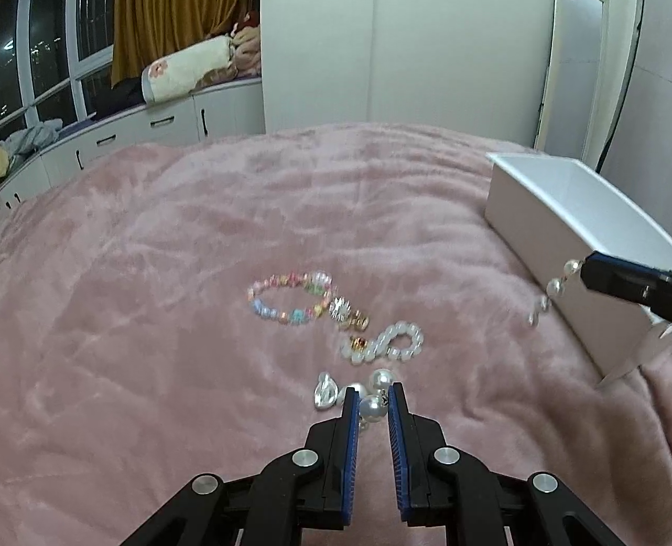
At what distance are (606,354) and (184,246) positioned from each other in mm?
465

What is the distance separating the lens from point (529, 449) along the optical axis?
0.184 metres

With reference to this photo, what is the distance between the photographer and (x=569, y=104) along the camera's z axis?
1.136 meters

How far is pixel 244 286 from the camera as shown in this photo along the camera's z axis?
0.313m

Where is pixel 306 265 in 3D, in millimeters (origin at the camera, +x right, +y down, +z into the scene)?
(-31, -8, 338)

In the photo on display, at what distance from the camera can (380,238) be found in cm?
37.3

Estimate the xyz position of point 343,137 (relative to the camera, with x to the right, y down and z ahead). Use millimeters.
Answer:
(10, -271, 602)

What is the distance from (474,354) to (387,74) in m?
1.206

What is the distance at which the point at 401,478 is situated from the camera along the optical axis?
0.067 metres

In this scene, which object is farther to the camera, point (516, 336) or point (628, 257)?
point (628, 257)

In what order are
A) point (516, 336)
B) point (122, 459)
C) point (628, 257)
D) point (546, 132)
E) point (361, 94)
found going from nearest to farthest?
1. point (122, 459)
2. point (516, 336)
3. point (628, 257)
4. point (361, 94)
5. point (546, 132)

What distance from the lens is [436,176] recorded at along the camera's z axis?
1.532ft

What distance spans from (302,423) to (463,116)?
142.9 centimetres

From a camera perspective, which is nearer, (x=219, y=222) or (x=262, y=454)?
(x=262, y=454)

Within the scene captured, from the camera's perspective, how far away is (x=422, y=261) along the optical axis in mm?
341

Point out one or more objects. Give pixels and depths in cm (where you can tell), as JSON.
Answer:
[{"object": "white box", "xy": [574, 247], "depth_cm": 24.1}, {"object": "short pearl strand", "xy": [556, 287]}, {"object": "white bead bracelet", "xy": [391, 344]}, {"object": "silver earring", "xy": [325, 393], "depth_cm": 23.4}, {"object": "pearl drop earring", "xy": [374, 408], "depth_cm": 11.2}, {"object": "colourful bead bracelet", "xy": [291, 300]}]

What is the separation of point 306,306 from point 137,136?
1582 mm

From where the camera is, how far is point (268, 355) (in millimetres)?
256
